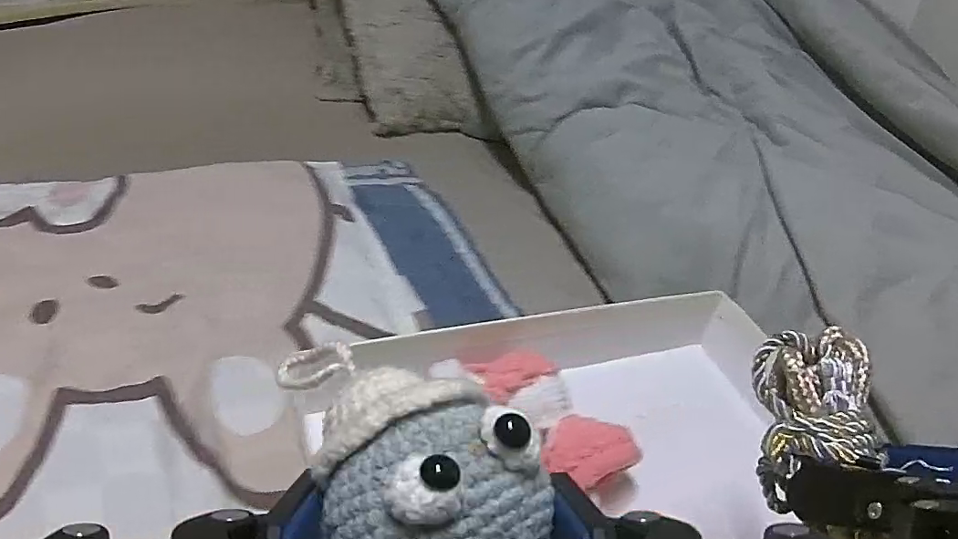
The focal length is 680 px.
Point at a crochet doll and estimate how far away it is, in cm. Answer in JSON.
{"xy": [435, 525], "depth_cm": 11.4}
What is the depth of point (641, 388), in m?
0.451
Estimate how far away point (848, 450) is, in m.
0.186
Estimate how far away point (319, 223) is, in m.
0.526
